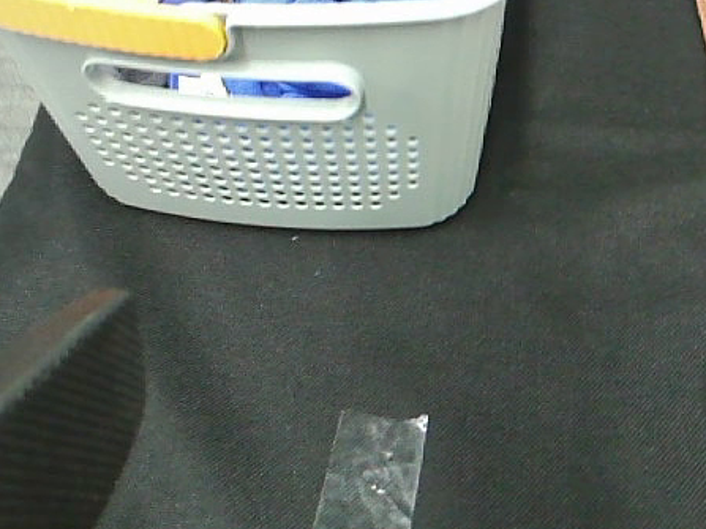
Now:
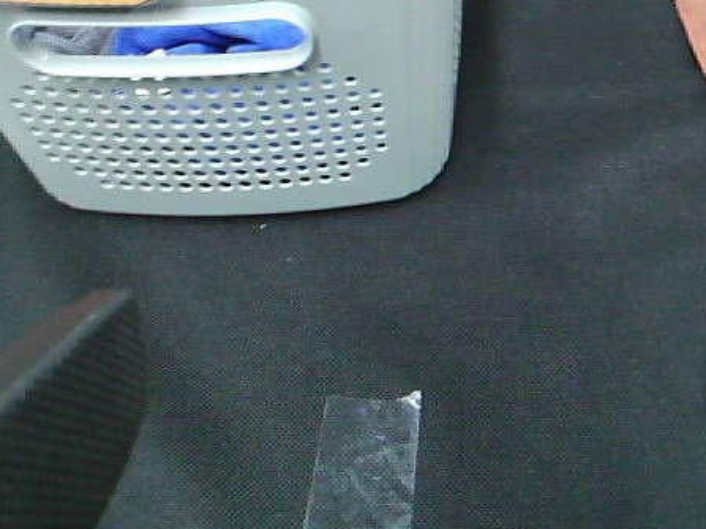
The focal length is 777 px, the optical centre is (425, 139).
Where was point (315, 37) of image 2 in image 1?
[363, 95]
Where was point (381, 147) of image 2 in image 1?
[412, 184]
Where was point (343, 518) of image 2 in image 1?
[348, 525]
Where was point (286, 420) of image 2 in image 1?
[303, 429]
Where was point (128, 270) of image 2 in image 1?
[168, 269]
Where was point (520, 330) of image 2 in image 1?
[524, 367]
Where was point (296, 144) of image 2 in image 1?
[333, 175]
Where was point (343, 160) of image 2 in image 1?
[375, 191]
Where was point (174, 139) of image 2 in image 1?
[222, 161]
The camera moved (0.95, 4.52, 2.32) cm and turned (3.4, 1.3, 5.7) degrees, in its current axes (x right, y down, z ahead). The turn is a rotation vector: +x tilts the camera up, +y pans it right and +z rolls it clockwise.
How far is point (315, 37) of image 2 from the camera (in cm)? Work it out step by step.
In image 1: (363, 95)
Lens distortion: small
Without the rotation = (363, 95) rotated by (-3.4, -1.3, -5.7) degrees = (344, 148)
Disparity in y = 148 - 37 = 111 px
Pixels from centre = 148 - 139 = 9 px
Depth = (focal length × move down - pixels from centre × move ahead) / disparity = (777 × 4.52 - 9 × 2.32) / 111 = (3512.04 - 20.88) / 111 = 3491.16 / 111 = 31.5 cm
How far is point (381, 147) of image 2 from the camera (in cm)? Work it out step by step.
In image 1: (412, 184)
Lens distortion: small
Without the rotation = (412, 184) rotated by (-3.4, -1.3, -5.7) degrees = (401, 232)
Disparity in y = 232 - 147 = 85 px
Pixels from centre = 232 - 139 = 93 px
Depth = (focal length × move down - pixels from centre × move ahead) / disparity = (777 × 4.52 - 93 × 2.32) / 85 = (3512.04 - 215.76) / 85 = 3296.28 / 85 = 38.8 cm
